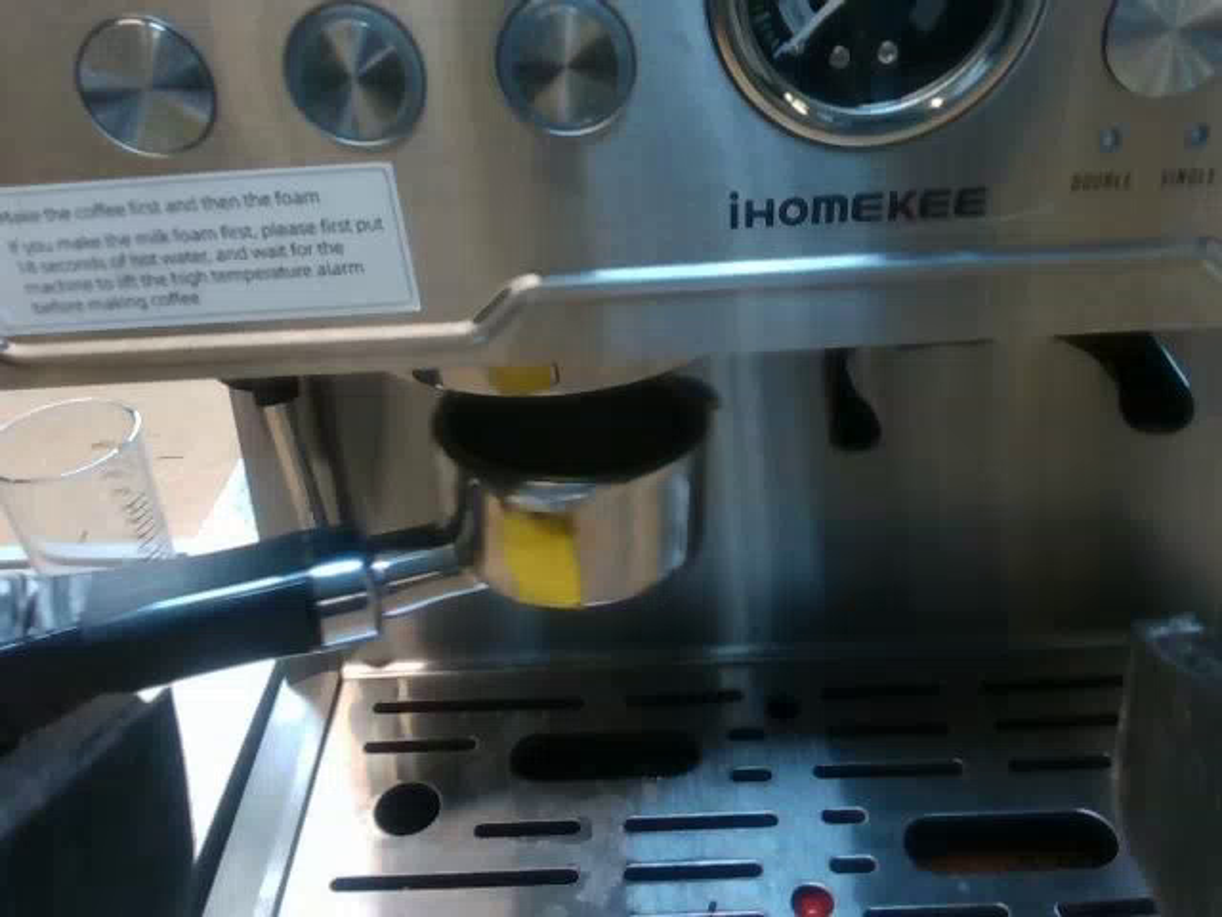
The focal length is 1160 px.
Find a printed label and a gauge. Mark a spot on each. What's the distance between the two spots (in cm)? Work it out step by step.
Printed label: at (277, 243), depth: about 18.2 cm
Gauge: at (846, 71), depth: about 17.2 cm
Difference in the image plane: about 8.9 cm
Depth difference = 18.2 - 17.2 = 1.0 cm
Total distance = sqrt(difference in the image plane^2 + depth difference^2) = sqrt(8.9^2 + 1.0^2) = 9.0 cm
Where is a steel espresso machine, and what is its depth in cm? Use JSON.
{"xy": [579, 373], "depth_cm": 21.2}
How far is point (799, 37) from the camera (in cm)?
16.9
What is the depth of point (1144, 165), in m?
0.177
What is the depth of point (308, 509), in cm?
33.9
